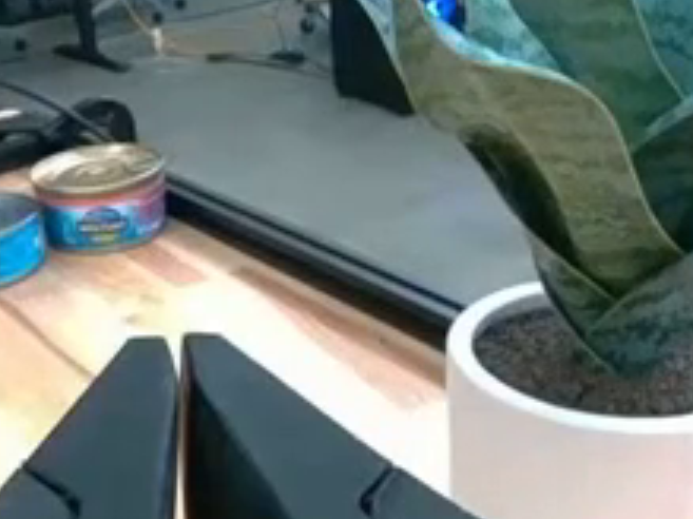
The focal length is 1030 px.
farther from lens, pixel (498,223) or pixel (485,375) - Pixel (498,223).
pixel (39,188) depth from viewpoint - 2 ft.
pixel (349,90) depth value - 13 ft.
measured depth of pixel (257,181) - 11 ft.
distance from camera to pixel (324,80) - 14 ft.
